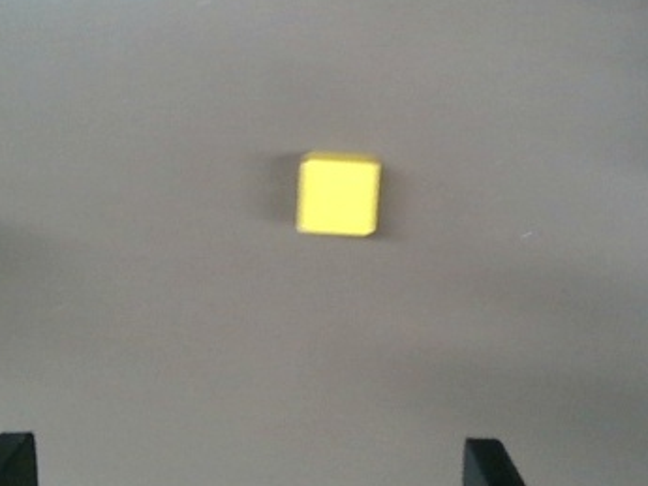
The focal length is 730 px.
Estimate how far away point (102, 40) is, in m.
0.529
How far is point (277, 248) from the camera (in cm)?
55.1
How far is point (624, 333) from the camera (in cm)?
54.7
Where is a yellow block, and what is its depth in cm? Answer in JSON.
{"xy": [340, 184], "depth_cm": 50.9}
